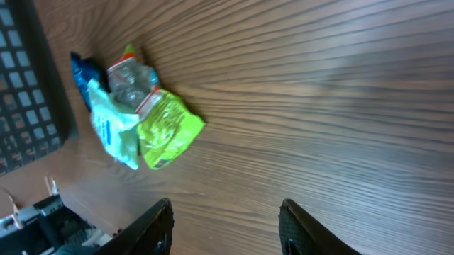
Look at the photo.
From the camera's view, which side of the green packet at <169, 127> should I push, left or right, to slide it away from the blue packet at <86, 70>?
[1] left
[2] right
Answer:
[1] left
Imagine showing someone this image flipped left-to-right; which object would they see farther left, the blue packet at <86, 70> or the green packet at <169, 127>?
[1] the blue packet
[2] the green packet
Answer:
[2] the green packet
